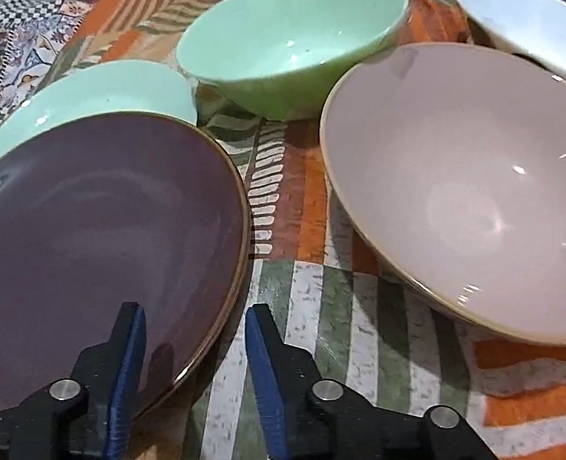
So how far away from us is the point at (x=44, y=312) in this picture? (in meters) 0.151
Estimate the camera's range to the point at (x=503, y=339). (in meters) 0.137
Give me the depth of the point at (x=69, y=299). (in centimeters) 15.5
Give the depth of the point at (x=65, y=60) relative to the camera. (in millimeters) 463
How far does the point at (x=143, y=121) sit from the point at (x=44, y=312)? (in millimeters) 111
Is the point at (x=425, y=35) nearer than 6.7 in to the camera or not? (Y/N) N
